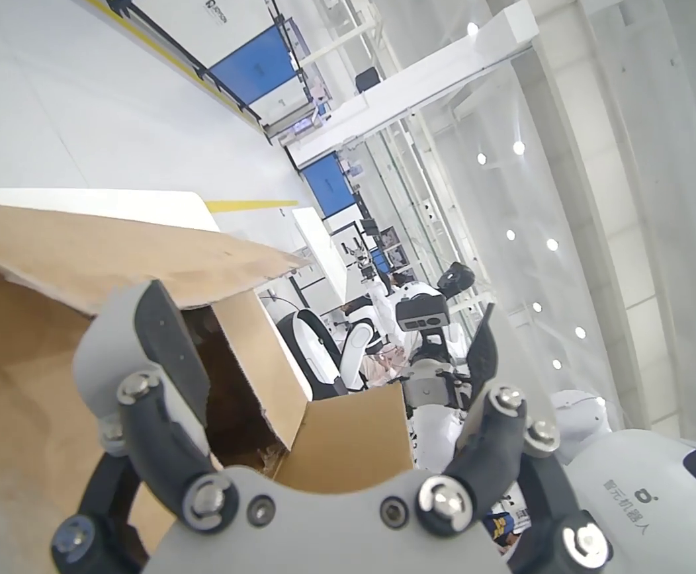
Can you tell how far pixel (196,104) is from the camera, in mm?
2898 millimetres
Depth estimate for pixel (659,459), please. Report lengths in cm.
41.8 centimetres
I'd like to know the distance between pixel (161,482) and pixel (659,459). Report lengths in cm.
62.5 centimetres
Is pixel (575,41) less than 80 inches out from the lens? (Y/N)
N
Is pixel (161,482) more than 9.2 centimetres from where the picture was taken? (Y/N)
N
